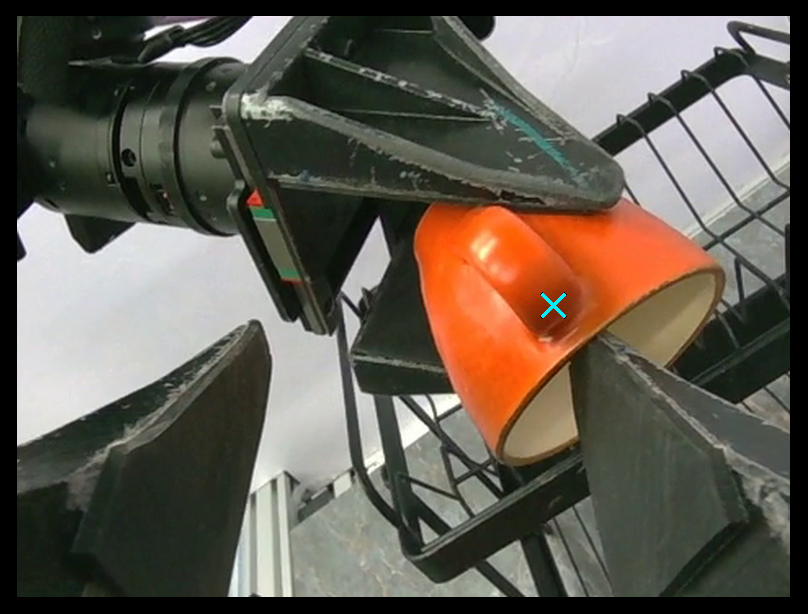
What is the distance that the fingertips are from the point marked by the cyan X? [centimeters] ~3.3 cm
